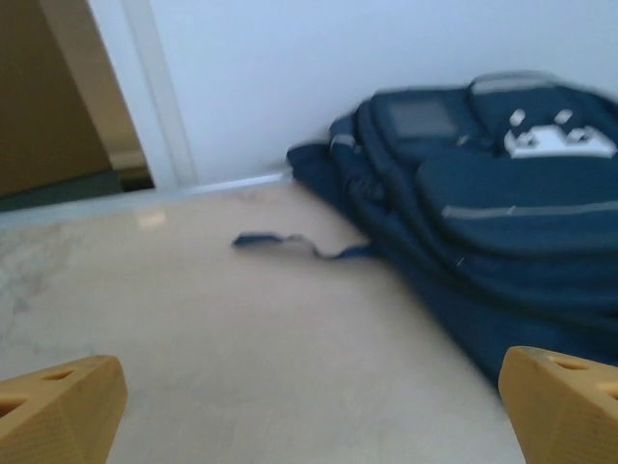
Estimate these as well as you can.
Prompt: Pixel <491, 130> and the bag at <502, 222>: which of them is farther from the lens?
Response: pixel <491, 130>

